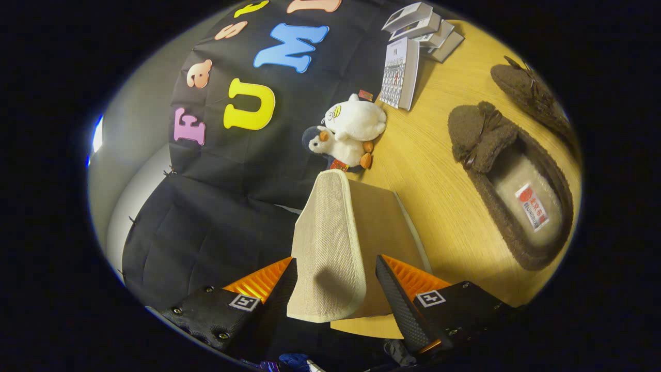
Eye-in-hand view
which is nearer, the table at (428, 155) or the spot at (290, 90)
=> table at (428, 155)
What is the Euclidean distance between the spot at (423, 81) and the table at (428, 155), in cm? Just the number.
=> 23
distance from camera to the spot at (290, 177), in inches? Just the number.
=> 40
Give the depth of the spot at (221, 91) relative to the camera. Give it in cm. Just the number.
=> 59
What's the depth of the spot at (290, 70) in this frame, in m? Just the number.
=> 0.56
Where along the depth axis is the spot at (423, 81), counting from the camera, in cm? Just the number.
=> 28
